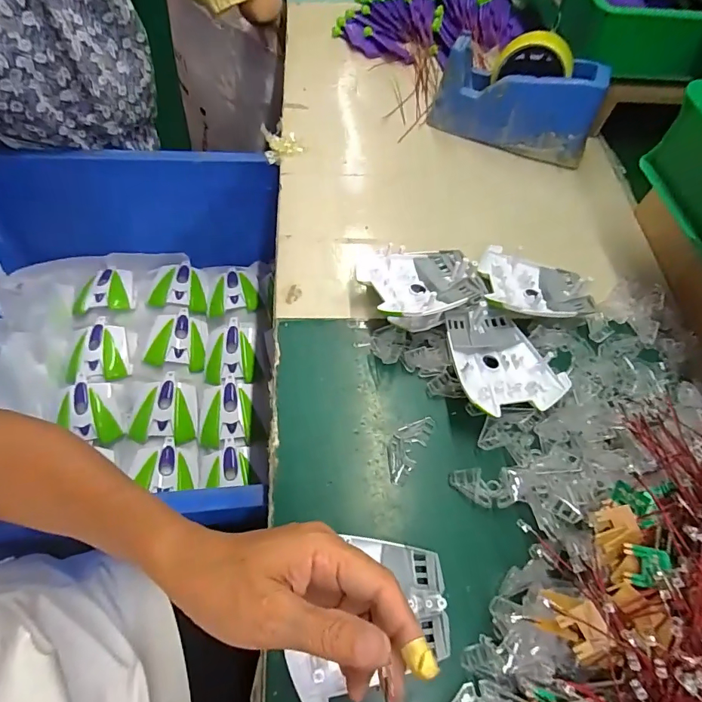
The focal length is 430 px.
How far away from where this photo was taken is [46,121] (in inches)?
21.57

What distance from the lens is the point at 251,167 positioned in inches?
24.22

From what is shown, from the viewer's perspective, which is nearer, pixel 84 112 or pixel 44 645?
pixel 44 645

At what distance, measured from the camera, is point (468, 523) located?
0.349 m

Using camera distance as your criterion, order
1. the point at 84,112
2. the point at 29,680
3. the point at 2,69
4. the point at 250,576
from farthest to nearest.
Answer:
the point at 84,112, the point at 2,69, the point at 29,680, the point at 250,576

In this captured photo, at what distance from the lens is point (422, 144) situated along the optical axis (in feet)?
1.895

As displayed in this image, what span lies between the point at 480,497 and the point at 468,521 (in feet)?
0.071

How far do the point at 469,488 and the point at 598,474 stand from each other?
10.3 cm

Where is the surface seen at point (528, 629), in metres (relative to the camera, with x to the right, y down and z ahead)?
(0.117, 0.184, 0.285)

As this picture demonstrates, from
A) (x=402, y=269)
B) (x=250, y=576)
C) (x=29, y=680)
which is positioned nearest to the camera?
(x=250, y=576)

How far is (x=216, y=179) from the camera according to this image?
2.069 feet

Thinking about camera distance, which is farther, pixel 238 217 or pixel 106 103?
pixel 238 217

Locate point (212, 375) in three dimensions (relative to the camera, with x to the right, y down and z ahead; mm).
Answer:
(-216, 38, 671)

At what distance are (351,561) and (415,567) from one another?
125mm

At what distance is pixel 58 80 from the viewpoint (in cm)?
53.4

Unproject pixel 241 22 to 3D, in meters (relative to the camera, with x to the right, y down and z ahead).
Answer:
(-0.221, -0.666, 0.873)

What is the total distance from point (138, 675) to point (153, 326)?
0.467 metres

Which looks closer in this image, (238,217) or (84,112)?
(84,112)

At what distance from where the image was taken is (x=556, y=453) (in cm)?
35.7

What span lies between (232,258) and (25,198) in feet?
1.003

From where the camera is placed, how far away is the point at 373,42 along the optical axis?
678 millimetres

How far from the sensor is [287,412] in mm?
386

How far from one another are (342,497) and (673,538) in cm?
23.1
